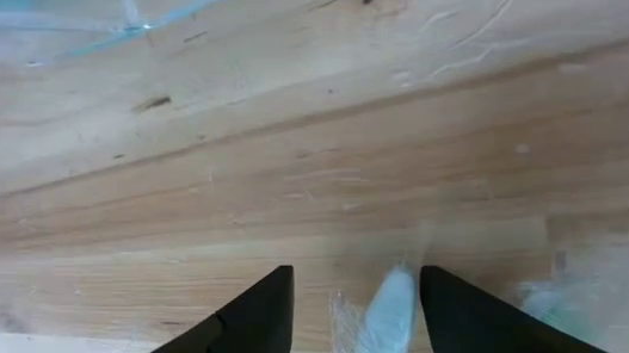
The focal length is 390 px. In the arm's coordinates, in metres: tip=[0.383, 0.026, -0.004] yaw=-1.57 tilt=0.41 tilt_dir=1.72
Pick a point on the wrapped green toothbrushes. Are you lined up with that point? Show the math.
Wrapped green toothbrushes: pixel (563, 313)
Going straight down, the gripper lands at: (368, 267)
Error right in the image ~ 0.052 m
Error up in the image ~ -0.001 m
Image right, in the arm's axes = (cos(yaw), sin(yaw)) = (cos(-1.57), sin(-1.57)) = (0.001, -1.000)
Image up, in the arm's axes = (-sin(yaw), cos(yaw)) = (1.000, 0.001)
Move = error right * image right + error up * image up = 0.052 * (0.001, -1.000) + (-0.001) * (1.000, 0.001) = (-0.001, -0.052) m
New position = tip + move = (0.383, 0.026) + (-0.001, -0.052) = (0.382, -0.026) m
Distance to move = sqrt((-0.001)**2 + (-0.052)**2) = 0.052 m
Lined up (within 0.02 m)? 0.052 >= 0.02, so no
